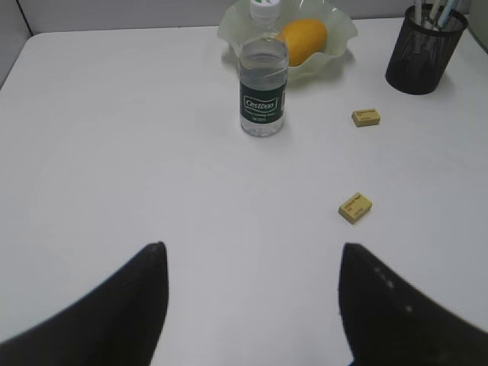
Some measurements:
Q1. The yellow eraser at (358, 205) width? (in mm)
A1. It measures about 22 millimetres.

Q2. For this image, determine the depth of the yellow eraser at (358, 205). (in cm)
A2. 39.5 centimetres, roughly.

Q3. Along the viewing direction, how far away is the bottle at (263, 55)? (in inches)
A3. The bottle at (263, 55) sits about 15.9 inches away.

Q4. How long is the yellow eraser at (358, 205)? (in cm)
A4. It comes to about 3.3 centimetres.

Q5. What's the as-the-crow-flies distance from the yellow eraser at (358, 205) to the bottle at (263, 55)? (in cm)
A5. My estimate is 19.0 centimetres.

